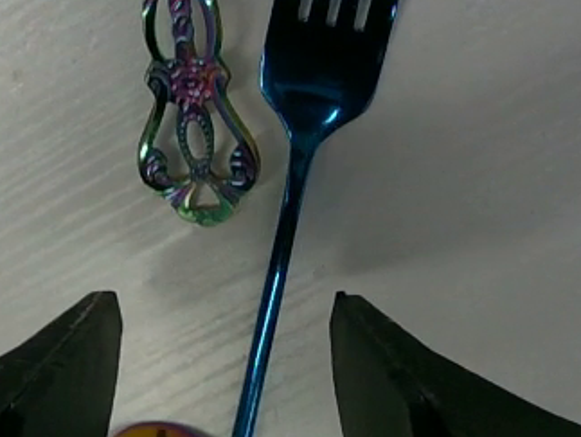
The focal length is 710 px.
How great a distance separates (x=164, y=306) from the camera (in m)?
0.16

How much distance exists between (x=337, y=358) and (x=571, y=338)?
0.194 feet

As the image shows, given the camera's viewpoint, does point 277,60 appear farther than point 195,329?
No

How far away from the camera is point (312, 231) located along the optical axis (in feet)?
0.51

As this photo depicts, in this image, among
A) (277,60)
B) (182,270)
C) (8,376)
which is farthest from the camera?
(182,270)

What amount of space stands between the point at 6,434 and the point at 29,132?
88 mm

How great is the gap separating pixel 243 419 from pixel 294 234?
50 millimetres

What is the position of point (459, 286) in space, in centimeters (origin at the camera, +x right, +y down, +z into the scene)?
(3.7, 1.5, 16.0)

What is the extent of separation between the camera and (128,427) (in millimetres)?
177

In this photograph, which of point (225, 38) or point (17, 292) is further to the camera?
point (17, 292)

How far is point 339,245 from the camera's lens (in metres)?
0.16

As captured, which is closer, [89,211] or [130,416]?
[89,211]

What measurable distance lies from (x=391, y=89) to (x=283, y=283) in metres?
0.05

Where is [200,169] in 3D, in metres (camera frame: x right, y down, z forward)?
(-0.019, -0.010, 0.147)

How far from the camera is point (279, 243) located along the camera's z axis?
0.507 feet

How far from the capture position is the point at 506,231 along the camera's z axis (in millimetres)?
155

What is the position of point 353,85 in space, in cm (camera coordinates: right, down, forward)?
(1.2, -2.6, 14.1)

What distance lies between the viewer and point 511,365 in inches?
6.60

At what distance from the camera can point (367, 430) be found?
0.11 metres

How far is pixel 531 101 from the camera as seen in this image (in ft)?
0.47

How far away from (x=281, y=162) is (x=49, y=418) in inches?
3.01

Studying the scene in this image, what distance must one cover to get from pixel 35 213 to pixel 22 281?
0.02 metres

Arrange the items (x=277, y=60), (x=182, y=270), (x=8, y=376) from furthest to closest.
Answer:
(x=182, y=270)
(x=277, y=60)
(x=8, y=376)
